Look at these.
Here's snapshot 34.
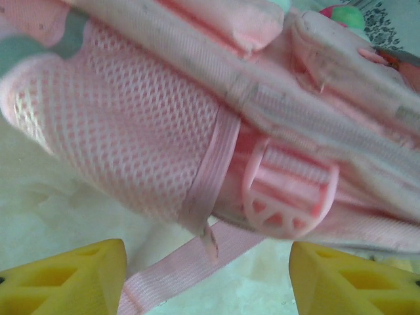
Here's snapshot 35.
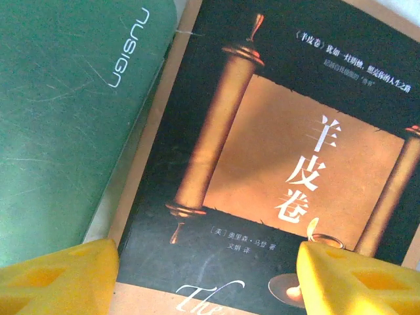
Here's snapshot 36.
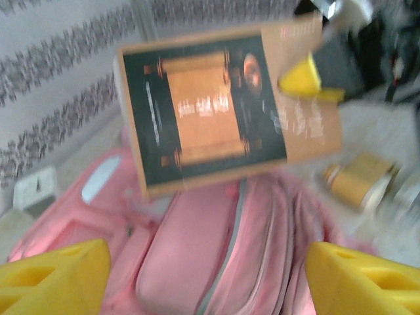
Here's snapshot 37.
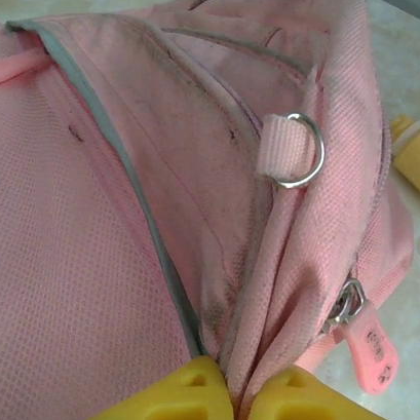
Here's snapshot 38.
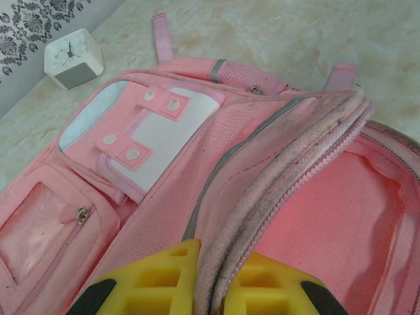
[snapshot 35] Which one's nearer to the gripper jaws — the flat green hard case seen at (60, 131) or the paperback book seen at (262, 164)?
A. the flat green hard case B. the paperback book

B

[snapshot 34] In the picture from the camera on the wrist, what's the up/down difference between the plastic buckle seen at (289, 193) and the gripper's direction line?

Up by 19 millimetres.

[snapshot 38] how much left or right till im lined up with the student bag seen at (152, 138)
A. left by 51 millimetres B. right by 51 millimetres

A

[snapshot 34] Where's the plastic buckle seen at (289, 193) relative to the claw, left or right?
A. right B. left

A

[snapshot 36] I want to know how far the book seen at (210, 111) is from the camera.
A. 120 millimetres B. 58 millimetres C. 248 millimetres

C

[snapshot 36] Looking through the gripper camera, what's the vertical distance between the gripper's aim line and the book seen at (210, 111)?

Up by 4 millimetres.

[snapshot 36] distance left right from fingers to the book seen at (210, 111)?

Right by 2 millimetres.

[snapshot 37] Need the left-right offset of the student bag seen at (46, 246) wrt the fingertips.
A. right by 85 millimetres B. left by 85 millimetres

B

